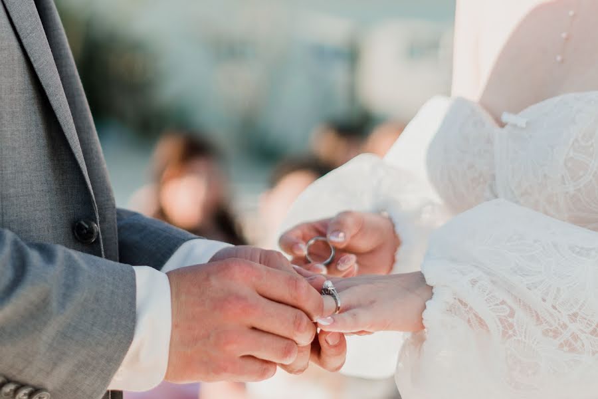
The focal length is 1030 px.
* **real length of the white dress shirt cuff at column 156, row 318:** 0.11 meters
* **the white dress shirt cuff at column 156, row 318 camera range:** 0.70 meters
